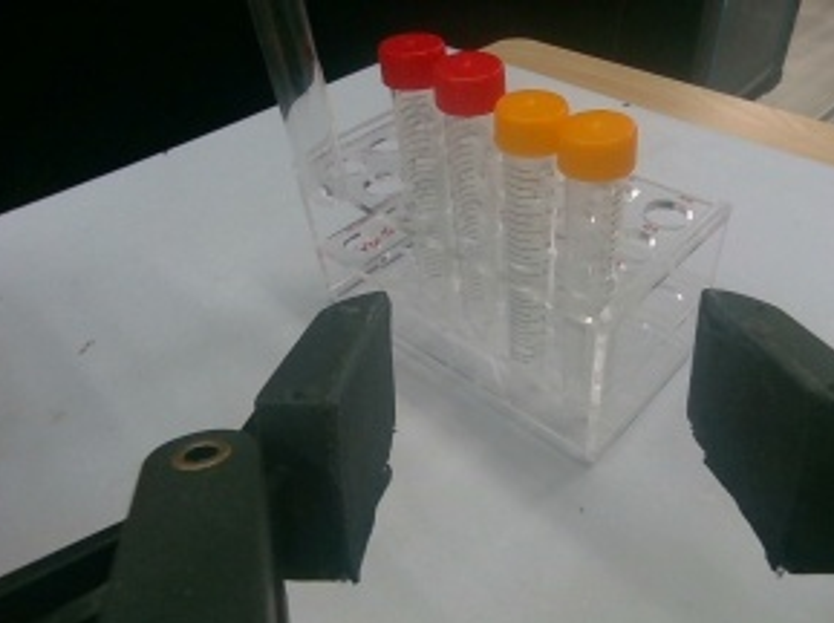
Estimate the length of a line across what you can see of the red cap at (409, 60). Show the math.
Actual size ≈ 1.9 cm
Edges: (379, 60), (440, 60)
Apparent size = 440 − 379 = 61 px
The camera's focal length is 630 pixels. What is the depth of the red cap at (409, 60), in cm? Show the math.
Depth = focal length × actual size ÷ apparent size = 630 × 1.9 ÷ 61 = 19.6 cm
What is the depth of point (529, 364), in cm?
22.5
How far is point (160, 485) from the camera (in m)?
0.065
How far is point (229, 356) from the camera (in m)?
0.280
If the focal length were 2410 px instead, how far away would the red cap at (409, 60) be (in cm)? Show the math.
Depth = focal length × actual size ÷ apparent size = 2410 × 1.9 ÷ 61 = 75.1 cm
